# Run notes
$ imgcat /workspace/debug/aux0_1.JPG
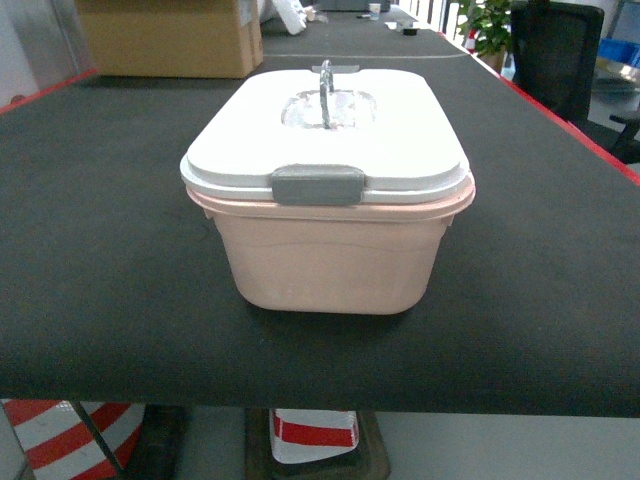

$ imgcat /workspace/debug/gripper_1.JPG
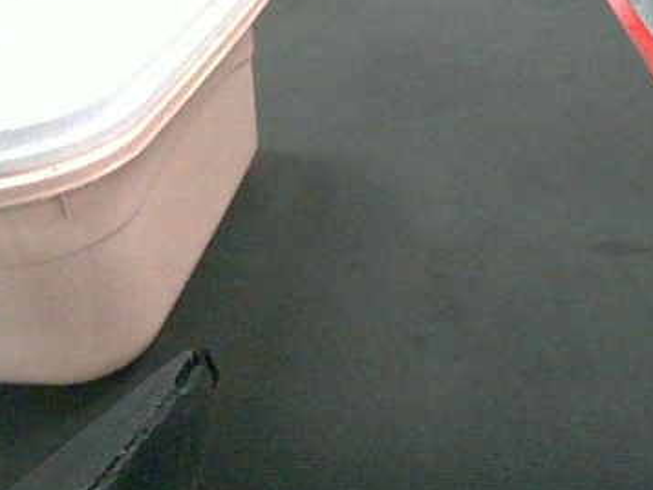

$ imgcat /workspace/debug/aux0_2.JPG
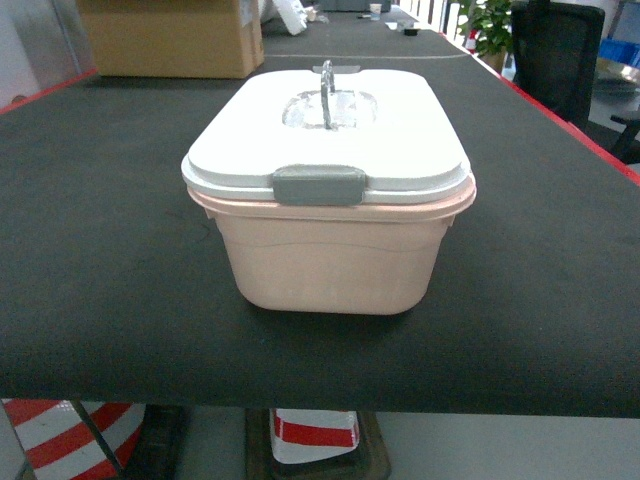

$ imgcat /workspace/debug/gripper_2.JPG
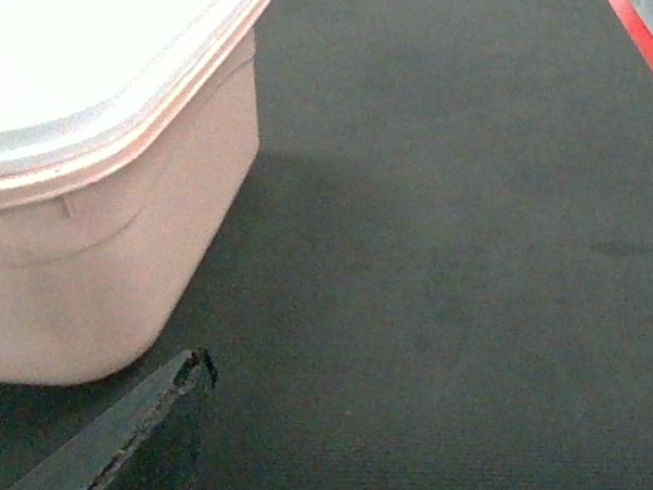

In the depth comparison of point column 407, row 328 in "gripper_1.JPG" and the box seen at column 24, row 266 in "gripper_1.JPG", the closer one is the box seen at column 24, row 266 in "gripper_1.JPG".
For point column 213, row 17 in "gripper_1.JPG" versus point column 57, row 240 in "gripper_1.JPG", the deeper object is point column 213, row 17 in "gripper_1.JPG".
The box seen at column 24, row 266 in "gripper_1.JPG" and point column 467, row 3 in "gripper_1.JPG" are 79.5 cm apart.
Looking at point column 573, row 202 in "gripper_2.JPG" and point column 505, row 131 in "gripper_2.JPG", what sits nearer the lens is point column 573, row 202 in "gripper_2.JPG".
